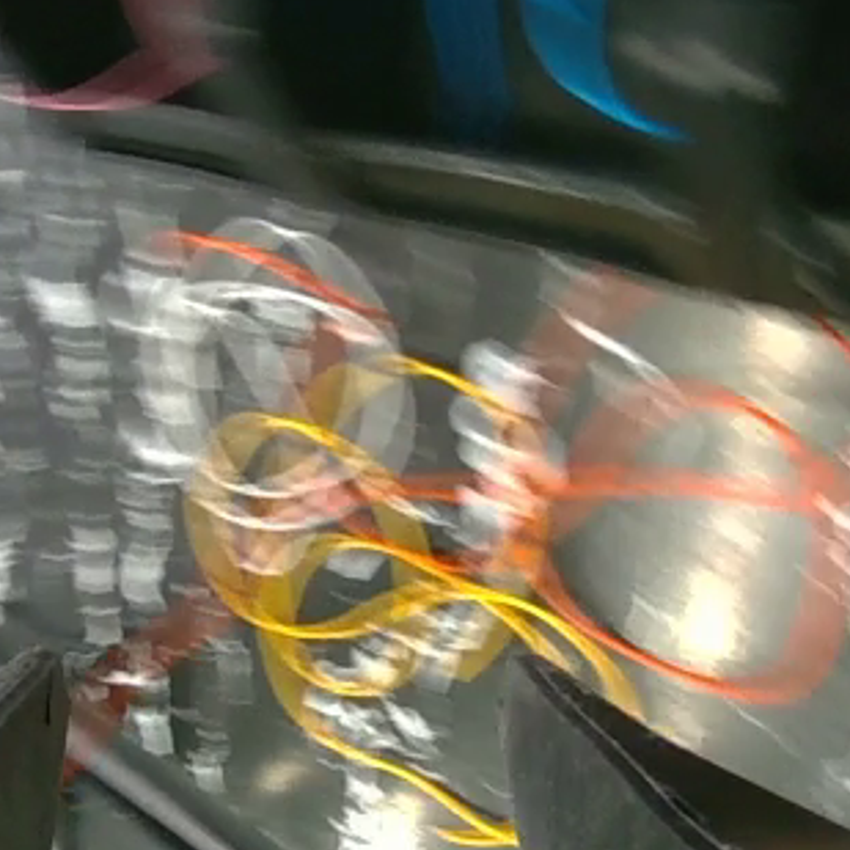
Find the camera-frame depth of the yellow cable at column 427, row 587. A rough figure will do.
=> 0.33 m
